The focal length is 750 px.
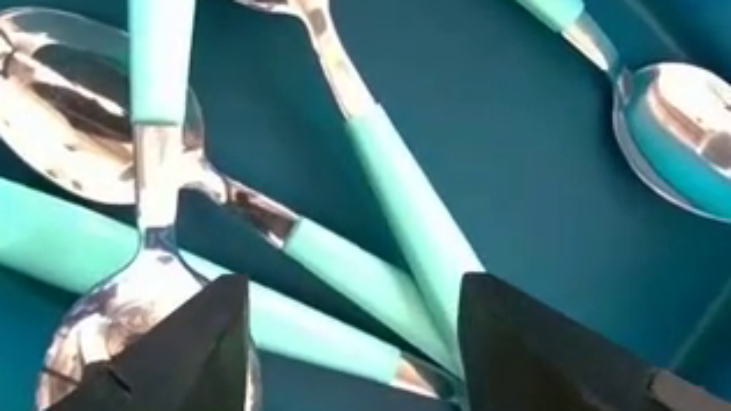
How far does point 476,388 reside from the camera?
0.332 feet

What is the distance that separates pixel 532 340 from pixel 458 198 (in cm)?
13.0

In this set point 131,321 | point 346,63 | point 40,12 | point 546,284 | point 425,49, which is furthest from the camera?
point 546,284

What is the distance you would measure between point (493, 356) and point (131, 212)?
0.110 m

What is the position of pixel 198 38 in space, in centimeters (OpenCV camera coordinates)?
(-4.2, -4.2, 18.6)

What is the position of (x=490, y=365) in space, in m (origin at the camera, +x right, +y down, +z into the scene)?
(0.015, 0.020, 0.096)

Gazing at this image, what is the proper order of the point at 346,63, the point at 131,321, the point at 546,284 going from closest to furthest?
the point at 131,321 < the point at 346,63 < the point at 546,284

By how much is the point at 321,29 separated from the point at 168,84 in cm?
5.2

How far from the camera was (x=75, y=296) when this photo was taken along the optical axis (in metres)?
0.180

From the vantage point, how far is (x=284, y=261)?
19.8 centimetres

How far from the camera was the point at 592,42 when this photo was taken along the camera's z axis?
21.6 centimetres

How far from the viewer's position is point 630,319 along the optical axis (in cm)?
23.7

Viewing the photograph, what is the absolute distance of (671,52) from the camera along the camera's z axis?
0.228 meters

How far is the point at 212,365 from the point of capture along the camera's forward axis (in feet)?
0.251

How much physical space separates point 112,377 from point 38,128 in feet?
0.333

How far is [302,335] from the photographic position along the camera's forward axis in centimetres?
19.4

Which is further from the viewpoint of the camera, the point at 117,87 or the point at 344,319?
the point at 344,319

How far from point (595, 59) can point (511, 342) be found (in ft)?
0.486

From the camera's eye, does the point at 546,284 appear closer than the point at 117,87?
No

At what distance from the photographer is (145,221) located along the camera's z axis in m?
0.139

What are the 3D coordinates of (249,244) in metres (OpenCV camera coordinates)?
(-0.030, 0.010, 0.196)

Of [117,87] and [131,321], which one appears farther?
[117,87]

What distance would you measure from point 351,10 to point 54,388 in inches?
4.78
